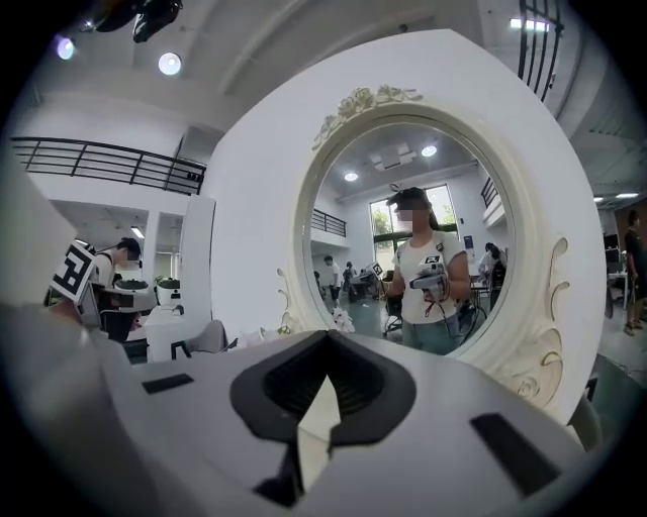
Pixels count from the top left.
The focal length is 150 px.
Of the surface at (233, 332) and the surface at (228, 164), the one with the larger depth is the surface at (228, 164).
Of the surface at (195, 291) and the surface at (227, 291), the one with the larger depth is the surface at (195, 291).
Of the surface at (279, 306) and the surface at (203, 147), the one with the larger depth is the surface at (203, 147).
Relative to the camera, the surface at (373, 160) sits at a depth of 33 centimetres.
